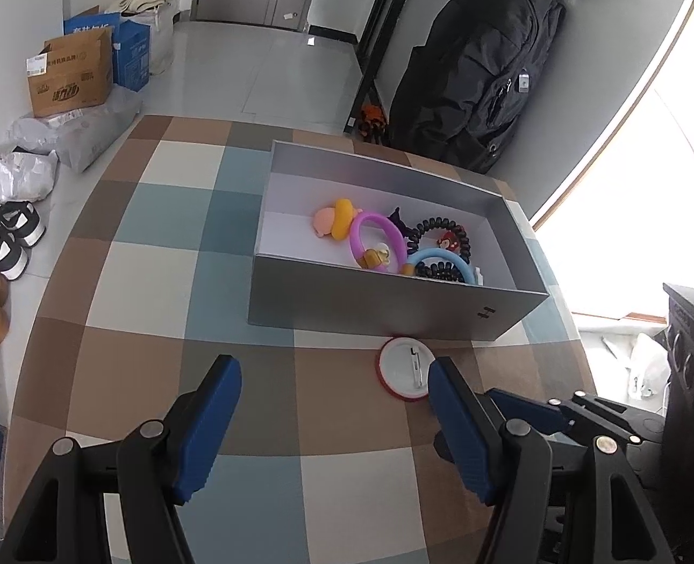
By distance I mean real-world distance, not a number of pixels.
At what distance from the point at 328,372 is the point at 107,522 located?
15.1 centimetres

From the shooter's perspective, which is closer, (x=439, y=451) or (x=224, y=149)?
(x=439, y=451)

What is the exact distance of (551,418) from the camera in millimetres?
156

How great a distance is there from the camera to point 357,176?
220mm

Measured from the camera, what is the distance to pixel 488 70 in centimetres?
39.4

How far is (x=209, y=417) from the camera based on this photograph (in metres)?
0.081

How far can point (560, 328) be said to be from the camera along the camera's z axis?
0.267m

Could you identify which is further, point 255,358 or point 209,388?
point 255,358

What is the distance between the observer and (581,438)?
0.460ft

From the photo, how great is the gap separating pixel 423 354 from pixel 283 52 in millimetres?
1930

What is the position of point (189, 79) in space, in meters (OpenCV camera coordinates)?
(-0.664, -0.870, 1.106)

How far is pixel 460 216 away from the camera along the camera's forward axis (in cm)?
25.5

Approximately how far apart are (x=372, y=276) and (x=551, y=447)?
10.6 centimetres

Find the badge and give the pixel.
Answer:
[406, 368]

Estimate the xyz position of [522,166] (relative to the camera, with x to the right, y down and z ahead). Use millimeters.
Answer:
(303, -196, 489)

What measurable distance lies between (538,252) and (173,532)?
0.382 m

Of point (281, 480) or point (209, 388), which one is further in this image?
point (281, 480)

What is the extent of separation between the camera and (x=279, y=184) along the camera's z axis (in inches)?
8.62
